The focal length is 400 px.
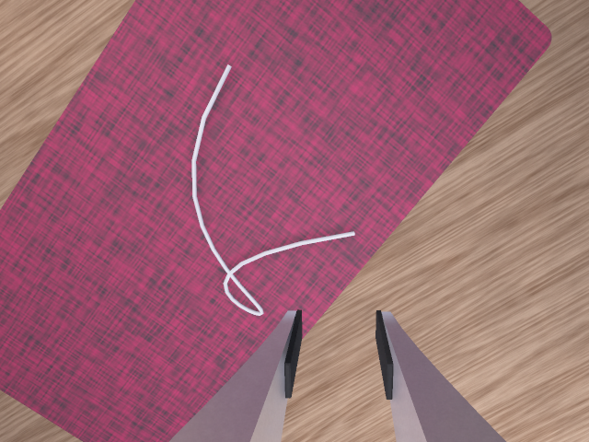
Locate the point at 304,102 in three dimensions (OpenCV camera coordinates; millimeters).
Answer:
(11, -118, 399)

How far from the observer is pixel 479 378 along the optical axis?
0.442m

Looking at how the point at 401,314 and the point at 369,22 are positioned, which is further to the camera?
the point at 401,314

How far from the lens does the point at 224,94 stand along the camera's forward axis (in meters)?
0.405

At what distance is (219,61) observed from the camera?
0.399 meters

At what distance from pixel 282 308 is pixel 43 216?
270 millimetres

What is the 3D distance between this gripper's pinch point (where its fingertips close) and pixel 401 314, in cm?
34.1

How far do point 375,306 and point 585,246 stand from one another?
0.237 m

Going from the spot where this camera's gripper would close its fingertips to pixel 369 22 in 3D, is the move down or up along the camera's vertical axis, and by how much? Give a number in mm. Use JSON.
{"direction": "up", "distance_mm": 223}

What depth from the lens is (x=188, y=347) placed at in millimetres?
463

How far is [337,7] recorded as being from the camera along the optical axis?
37.9 cm

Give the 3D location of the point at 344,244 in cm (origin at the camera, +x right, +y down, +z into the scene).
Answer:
(5.5, 2.5, 42.4)

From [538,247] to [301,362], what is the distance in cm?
29.3

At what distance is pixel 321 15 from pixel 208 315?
0.334 m

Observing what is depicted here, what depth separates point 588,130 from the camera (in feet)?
1.244

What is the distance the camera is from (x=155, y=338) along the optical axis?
0.464 m

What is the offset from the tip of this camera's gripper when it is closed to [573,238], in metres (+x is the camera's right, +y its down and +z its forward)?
(0.288, -0.011, 0.282)

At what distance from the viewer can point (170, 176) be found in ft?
1.398

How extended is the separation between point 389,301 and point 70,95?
1.287ft

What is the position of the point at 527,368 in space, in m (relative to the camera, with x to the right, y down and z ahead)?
(0.269, 0.171, 0.434)

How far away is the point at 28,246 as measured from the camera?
1.493ft
